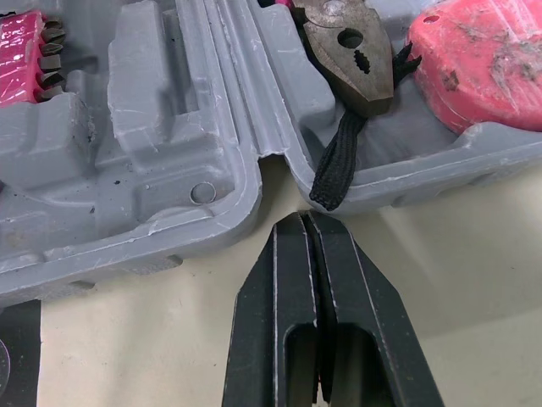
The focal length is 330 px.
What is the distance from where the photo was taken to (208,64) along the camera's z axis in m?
0.107

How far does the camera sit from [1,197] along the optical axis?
103 millimetres

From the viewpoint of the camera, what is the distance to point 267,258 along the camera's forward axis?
0.076 metres

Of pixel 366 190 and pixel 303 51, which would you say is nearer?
pixel 366 190

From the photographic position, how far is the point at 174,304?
94 millimetres

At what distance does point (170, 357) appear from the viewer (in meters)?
0.087

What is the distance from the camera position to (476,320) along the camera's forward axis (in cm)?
8.6

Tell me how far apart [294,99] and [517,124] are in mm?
63

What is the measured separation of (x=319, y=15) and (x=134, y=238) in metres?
0.100

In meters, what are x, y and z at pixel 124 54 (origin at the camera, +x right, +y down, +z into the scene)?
(-0.051, -0.052, 0.112)

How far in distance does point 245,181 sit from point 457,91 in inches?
2.81

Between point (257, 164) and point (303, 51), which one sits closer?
point (257, 164)

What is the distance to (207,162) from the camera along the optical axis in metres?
0.101

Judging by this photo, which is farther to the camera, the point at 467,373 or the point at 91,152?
the point at 91,152

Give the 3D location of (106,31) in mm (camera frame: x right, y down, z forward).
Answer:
(-67, -71, 133)

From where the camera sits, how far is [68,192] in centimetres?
10.2

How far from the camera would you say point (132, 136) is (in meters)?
0.100

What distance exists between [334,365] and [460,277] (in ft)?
0.170

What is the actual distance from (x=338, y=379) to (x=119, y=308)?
6.6 cm

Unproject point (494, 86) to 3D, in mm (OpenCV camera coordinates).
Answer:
(65, -35, 95)
